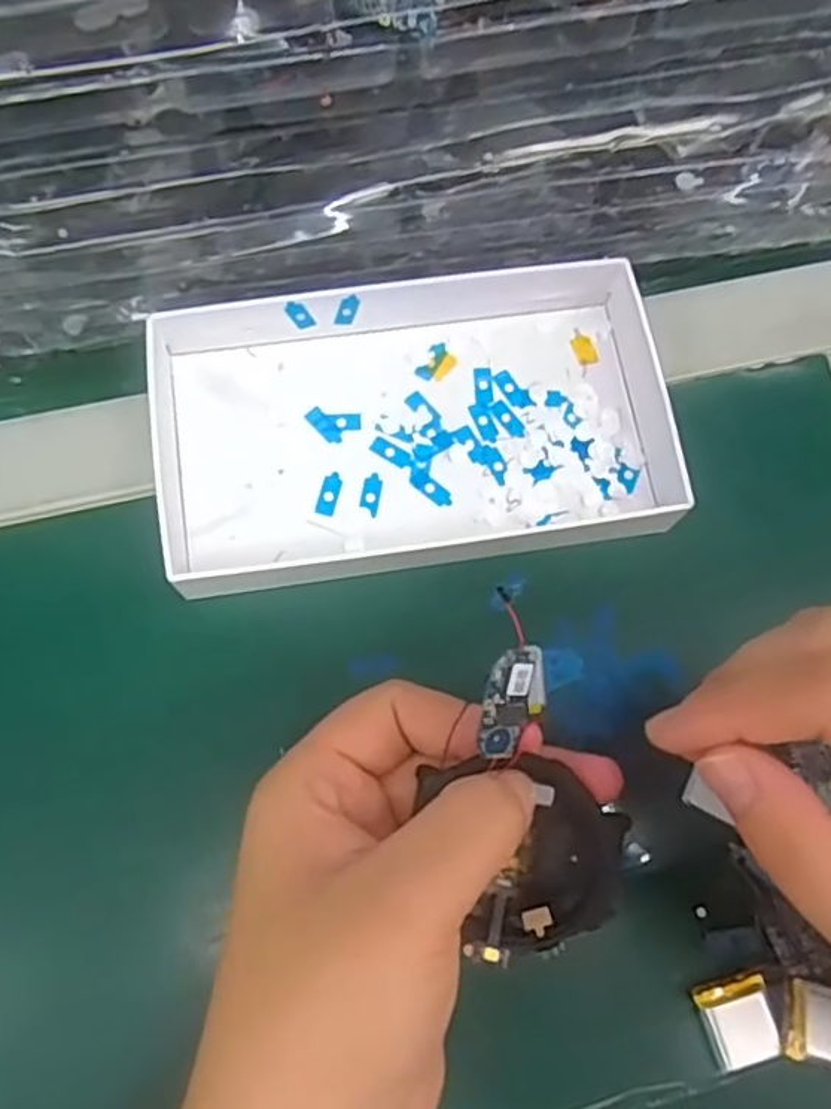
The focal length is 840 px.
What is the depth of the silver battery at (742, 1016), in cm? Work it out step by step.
Edge pixels: (723, 978), (751, 1067)
Real size ≈ 2.8 cm
Size in the image = √((751 − 723)² + (1067 − 978)²) = 93 px
Distance from the camera = focal length × real size ÷ size in the image = 840 × 2.8 ÷ 93 = 25.3 cm
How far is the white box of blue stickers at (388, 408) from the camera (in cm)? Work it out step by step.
Edge pixels: (152, 460), (667, 387)
Real size ≈ 18.6 cm
Size in the image = √((667 − 152)² + (460 − 387)²) = 520 px
Distance from the camera = focal length × real size ÷ size in the image = 840 × 18.6 ÷ 520 = 30.0 cm
